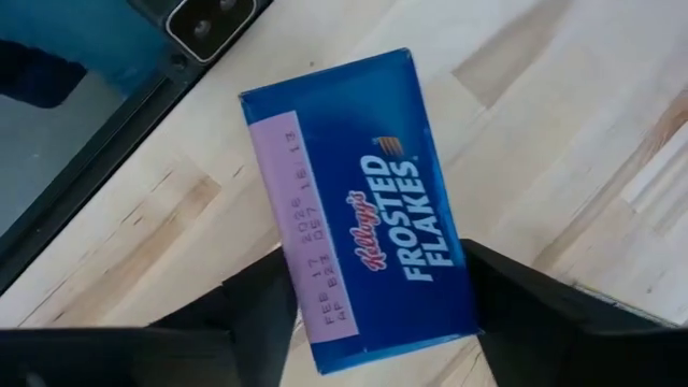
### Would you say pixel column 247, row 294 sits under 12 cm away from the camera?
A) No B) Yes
B

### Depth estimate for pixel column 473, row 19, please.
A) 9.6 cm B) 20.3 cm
B

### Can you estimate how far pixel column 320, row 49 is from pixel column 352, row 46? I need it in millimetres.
18 mm.

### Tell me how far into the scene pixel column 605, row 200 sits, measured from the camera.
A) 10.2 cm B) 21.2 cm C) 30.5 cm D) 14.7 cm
B

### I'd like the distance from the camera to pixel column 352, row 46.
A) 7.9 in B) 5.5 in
A

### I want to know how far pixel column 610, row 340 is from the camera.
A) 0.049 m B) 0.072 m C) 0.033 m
A

